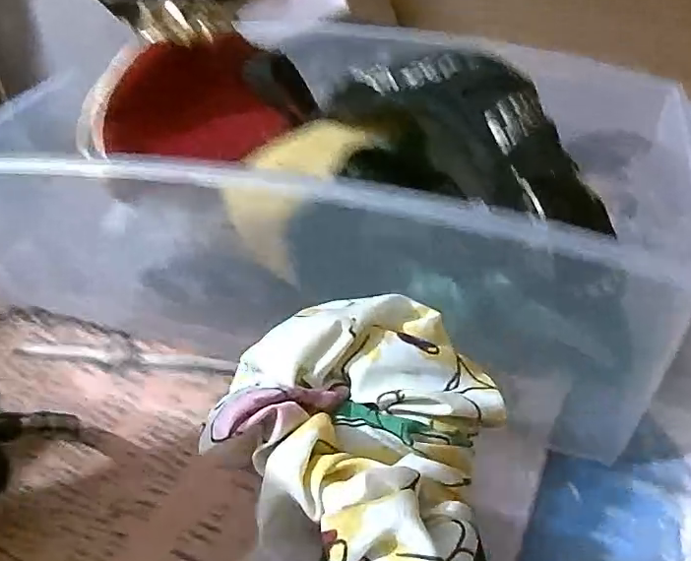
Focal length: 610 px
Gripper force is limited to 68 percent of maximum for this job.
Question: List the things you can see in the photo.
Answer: A gathered patterned fabric item, a translucent plastic bin, red, yellow and dark items in the bin, a brownish printed surface and a blue patch.

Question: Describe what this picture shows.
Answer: A cream patterned piece of gathered fabric is in front of a translucent plastic bin holding red, yellow and dark items.

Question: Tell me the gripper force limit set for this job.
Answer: The gripper force limit is 68 percent of maximum.

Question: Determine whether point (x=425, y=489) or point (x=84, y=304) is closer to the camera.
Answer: point (x=425, y=489)

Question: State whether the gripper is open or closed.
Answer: Can't tell; no jaws clearly visible.

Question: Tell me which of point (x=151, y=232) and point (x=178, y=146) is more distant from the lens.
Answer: point (x=178, y=146)

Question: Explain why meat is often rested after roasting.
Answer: Resting lets the juices settle back through the meat, so less is lost when it is carved.

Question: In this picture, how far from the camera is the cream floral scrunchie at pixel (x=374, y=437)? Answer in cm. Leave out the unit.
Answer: 11.2

